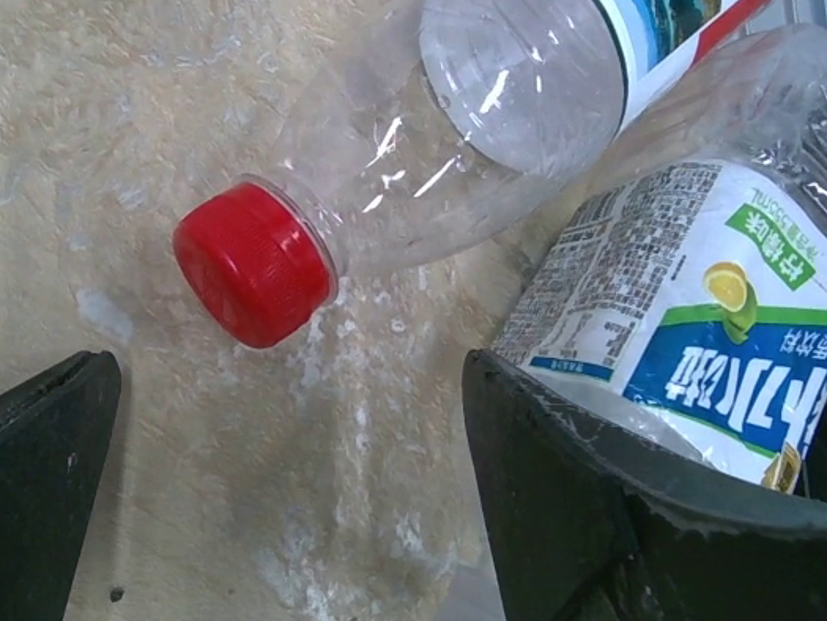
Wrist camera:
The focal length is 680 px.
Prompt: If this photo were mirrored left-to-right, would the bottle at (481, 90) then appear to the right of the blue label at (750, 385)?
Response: Yes.

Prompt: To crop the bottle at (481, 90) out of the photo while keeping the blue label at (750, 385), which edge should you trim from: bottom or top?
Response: Top.

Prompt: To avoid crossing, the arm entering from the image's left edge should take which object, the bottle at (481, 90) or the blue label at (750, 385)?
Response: The bottle.

